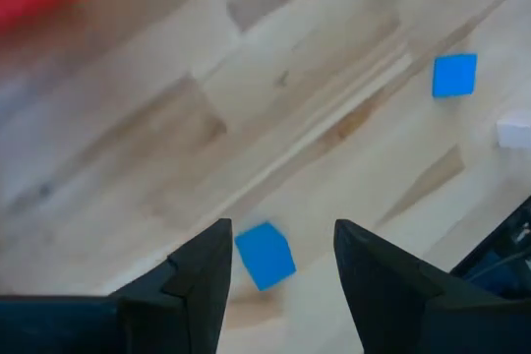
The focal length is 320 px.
Q1. Tell me if the blue cube would slide into a 50 millimetres opening without touching the sides. Answer yes or no.
A1. Yes

